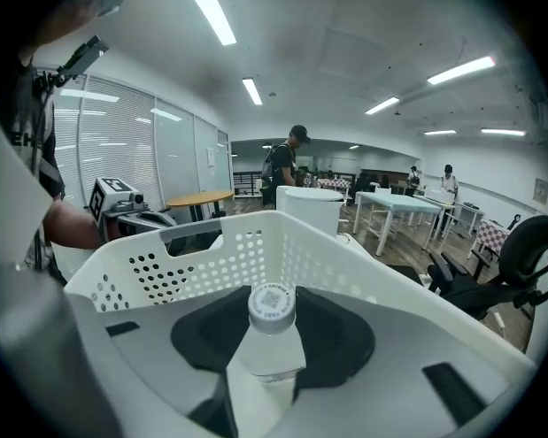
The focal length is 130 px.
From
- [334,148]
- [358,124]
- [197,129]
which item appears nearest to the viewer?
[197,129]

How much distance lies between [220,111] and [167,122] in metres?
2.629

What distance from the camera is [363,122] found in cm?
350.7

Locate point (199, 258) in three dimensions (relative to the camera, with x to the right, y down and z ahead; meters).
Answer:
(-0.100, 0.053, 0.162)

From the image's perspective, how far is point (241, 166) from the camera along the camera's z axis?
561.3 centimetres

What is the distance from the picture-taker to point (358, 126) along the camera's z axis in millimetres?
3617

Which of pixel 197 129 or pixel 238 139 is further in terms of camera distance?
pixel 238 139

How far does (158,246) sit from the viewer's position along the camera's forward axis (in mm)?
132

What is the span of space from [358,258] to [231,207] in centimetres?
423.7

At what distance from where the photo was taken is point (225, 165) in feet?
13.892

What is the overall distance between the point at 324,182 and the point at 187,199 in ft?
11.730

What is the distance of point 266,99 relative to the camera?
3657 millimetres

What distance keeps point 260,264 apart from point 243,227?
2.76 inches

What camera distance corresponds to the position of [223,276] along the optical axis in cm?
18.4

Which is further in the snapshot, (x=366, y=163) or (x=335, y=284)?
(x=366, y=163)

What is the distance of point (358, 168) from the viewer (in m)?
4.869

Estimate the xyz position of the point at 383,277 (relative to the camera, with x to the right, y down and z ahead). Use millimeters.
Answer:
(84, 44, 80)
